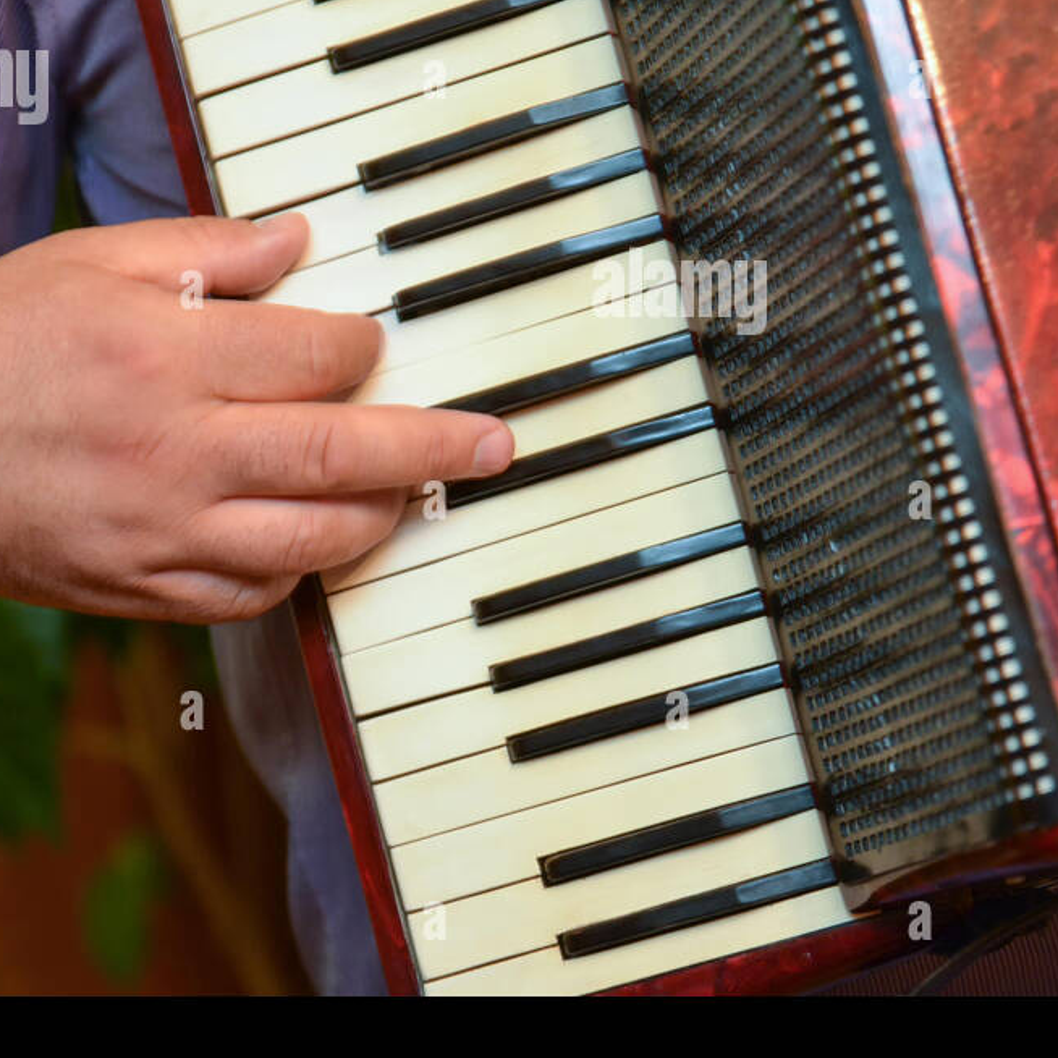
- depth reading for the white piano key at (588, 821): 77.2 centimeters
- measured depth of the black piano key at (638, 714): 77.2 centimeters
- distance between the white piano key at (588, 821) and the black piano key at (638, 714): 3.6 centimeters
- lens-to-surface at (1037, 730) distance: 69.6 centimeters
